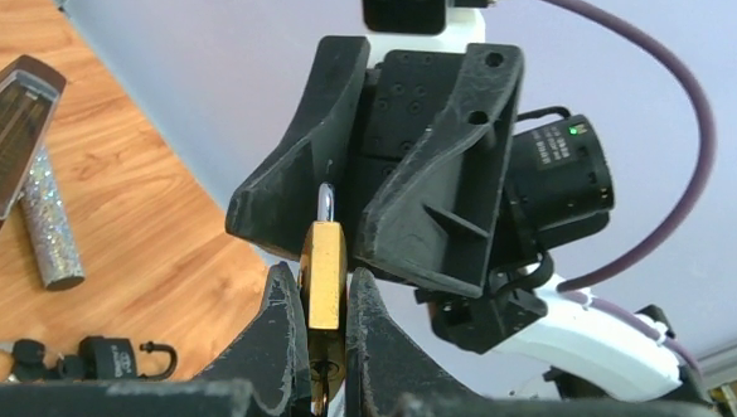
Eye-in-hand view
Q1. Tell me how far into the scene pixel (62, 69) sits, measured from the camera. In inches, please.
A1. 28.4 inches

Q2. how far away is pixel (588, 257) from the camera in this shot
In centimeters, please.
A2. 77.5 centimeters

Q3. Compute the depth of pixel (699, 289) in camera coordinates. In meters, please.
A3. 0.759 meters

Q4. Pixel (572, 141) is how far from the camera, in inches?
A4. 11.4 inches

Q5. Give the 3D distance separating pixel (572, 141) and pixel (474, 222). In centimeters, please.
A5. 11.3 centimeters

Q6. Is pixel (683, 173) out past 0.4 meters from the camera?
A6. yes

